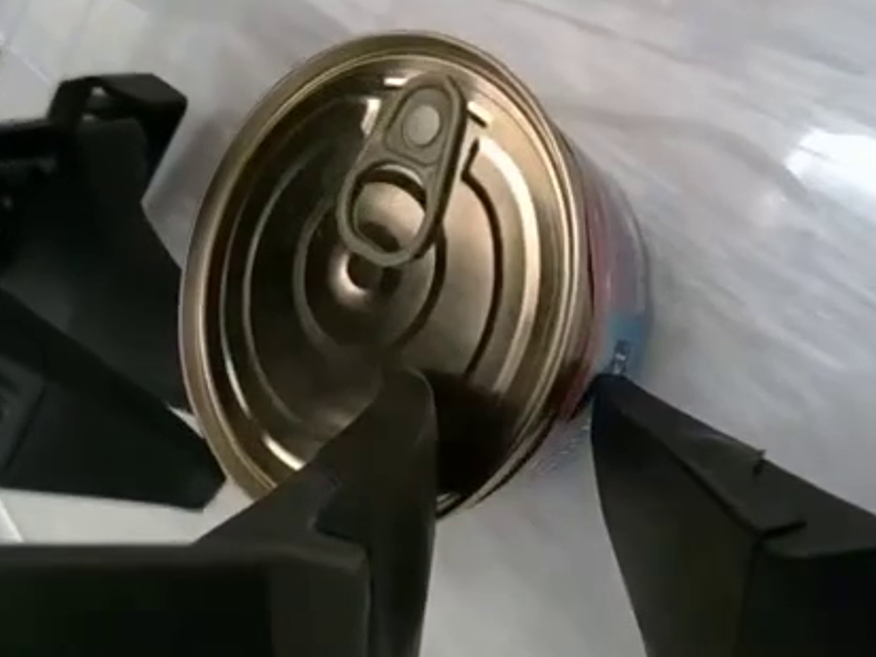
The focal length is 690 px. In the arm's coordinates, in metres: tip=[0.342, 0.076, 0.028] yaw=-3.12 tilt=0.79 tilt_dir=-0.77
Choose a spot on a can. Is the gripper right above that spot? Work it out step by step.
Can: at (389, 259)
Where the gripper would land: (518, 400)
Offset right in the picture ≈ -0.017 m
Offset up in the picture ≈ 0.022 m
Picture right, in the arm's axes = (cos(yaw), sin(yaw)) = (cos(-3.12), sin(-3.12)) = (-1.000, -0.022)
Picture up, in the arm's axes = (-sin(yaw), cos(yaw)) = (0.022, -1.000)
Move = offset right × picture right + offset up × picture up = -0.017 × (-1.000, -0.022) + 0.022 × (0.022, -1.000) = (0.017, -0.022) m
New position = tip + move = (0.342, 0.076) + (0.017, -0.022) = (0.359, 0.054) m
Length of the move = √(0.017² + (-0.022)²) = 0.028 m
Lined up (within 0.02 m)? 0.028 ≥ 0.02, so no
